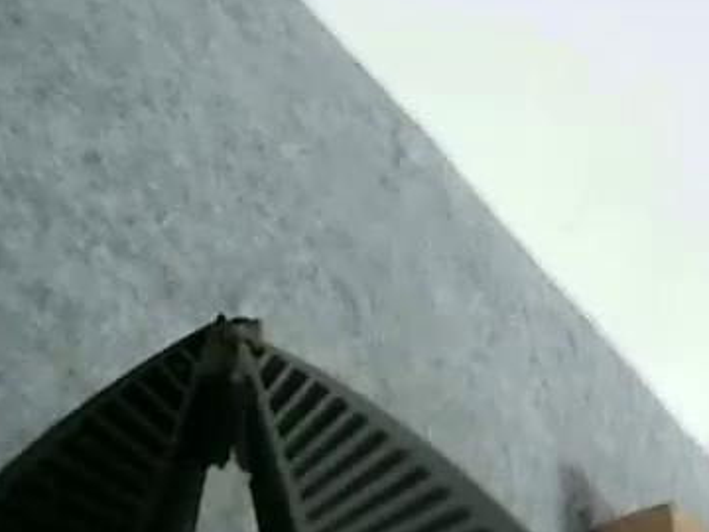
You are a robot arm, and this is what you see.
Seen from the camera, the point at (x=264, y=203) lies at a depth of 340 mm.
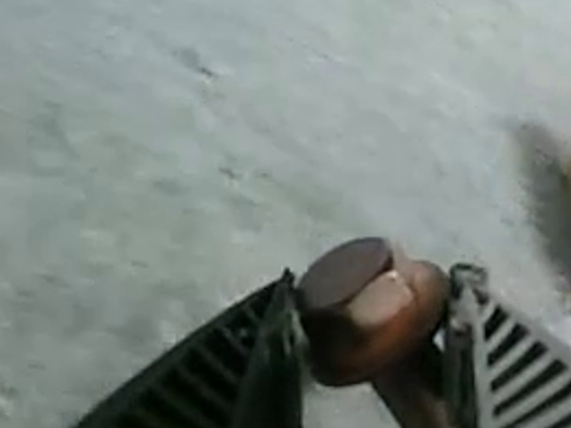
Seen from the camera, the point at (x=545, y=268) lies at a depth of 397 mm.
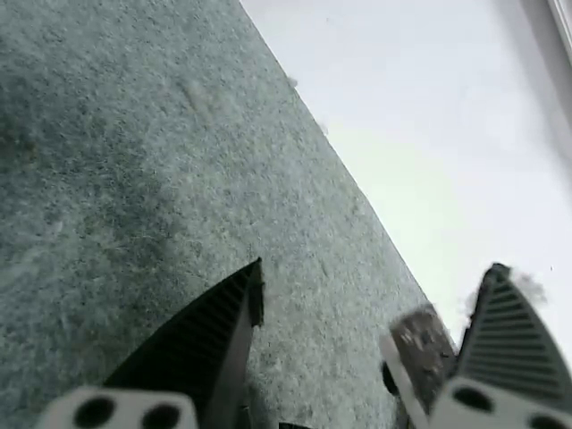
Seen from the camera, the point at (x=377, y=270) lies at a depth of 459 mm.
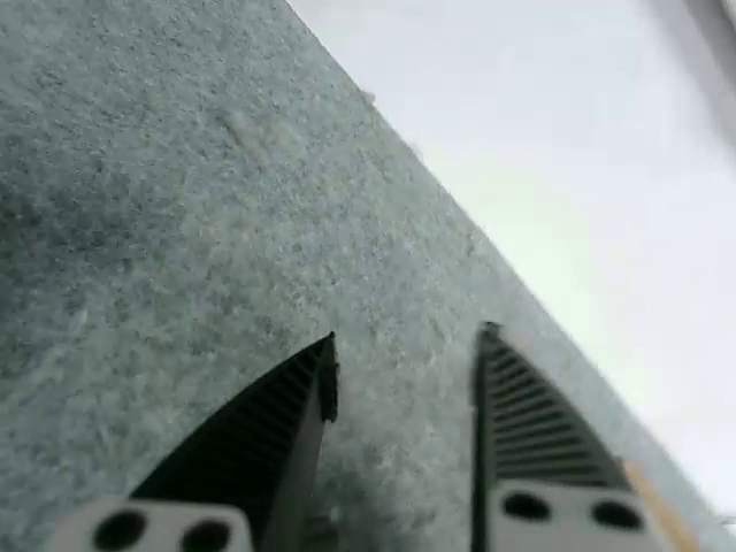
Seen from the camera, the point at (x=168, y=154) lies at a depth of 258 mm.
